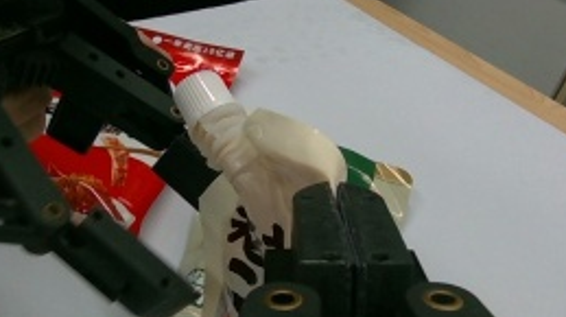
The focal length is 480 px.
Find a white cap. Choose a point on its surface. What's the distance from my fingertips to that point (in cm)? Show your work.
Where the fingertips would meet: at (329, 228), depth: about 11.2 cm
White cap: at (202, 92), depth: about 12.6 cm
Ahead = object depth - fingertip depth = 12.6 - 11.2 = 1.4 cm
Right of the fingertips: about -3.3 cm
Down from the fingertips: about -3.5 cm
Total distance = sqrt(ahead^2 + right^2 + down^2) = sqrt(1.4^2 + (-3.3)^2 + (-3.5)^2) = 5.0 cm
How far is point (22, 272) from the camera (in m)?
0.258
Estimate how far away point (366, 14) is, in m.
0.564
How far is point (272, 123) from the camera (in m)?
0.118
